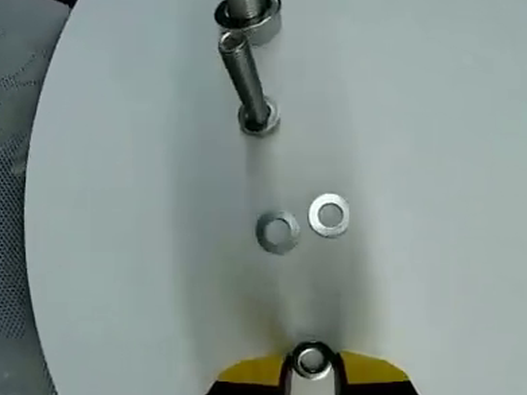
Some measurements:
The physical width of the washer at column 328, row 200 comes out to 1.8 cm.
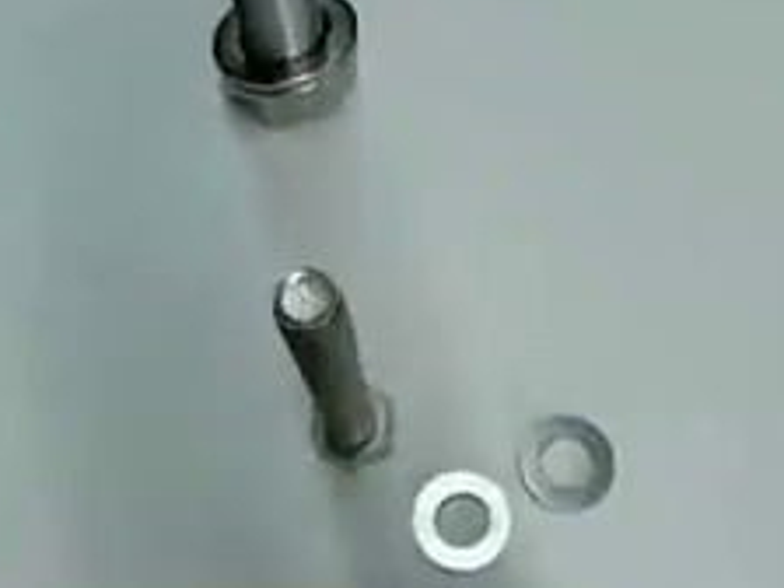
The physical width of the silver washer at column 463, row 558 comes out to 1.9 cm.
